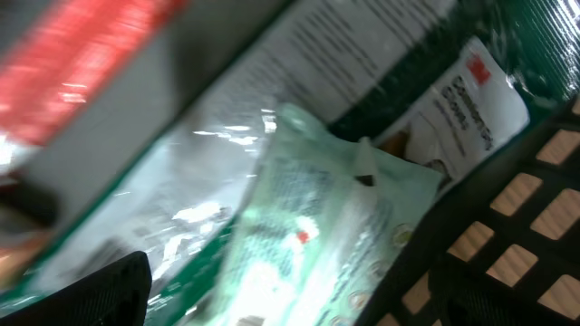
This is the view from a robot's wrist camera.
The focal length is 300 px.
In the gripper's forward direction, the gap from the tips to the green packet at pixel [341, 198] measures 5.0 cm.
With respect to the fingers, the green packet at pixel [341, 198] is located on the right.
